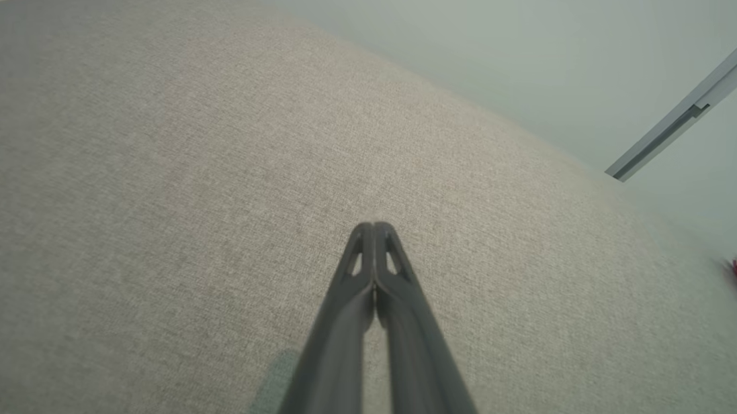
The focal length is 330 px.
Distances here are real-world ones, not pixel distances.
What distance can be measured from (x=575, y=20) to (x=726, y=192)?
61.9 cm

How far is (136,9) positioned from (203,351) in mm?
325

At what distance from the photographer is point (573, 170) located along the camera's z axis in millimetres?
407

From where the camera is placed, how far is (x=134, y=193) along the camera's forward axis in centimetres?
17.3

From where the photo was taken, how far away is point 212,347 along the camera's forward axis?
0.14 m

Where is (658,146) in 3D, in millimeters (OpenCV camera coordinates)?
(684, -143, 725)

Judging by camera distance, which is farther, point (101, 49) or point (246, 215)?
point (101, 49)

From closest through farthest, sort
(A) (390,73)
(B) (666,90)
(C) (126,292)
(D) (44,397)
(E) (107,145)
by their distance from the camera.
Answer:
1. (D) (44,397)
2. (C) (126,292)
3. (E) (107,145)
4. (A) (390,73)
5. (B) (666,90)

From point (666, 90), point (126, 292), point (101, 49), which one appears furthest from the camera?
point (666, 90)

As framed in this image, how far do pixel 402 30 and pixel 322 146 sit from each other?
57.2cm

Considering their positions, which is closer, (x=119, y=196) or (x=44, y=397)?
(x=44, y=397)

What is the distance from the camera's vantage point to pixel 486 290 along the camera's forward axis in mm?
214

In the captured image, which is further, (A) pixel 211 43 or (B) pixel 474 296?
(A) pixel 211 43

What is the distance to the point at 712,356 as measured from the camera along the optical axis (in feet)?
0.84

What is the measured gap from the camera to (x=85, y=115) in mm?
193

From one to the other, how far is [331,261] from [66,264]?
0.12m

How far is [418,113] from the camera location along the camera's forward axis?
34.3 cm

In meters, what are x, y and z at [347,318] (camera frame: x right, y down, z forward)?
(-0.004, 0.024, 0.070)

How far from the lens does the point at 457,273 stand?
0.21 metres

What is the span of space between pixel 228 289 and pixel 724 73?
3.162 feet

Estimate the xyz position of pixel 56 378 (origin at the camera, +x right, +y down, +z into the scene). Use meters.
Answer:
(-0.119, 0.065, 0.121)

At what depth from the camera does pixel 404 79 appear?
1.316 feet

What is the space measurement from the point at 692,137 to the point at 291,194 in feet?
3.12
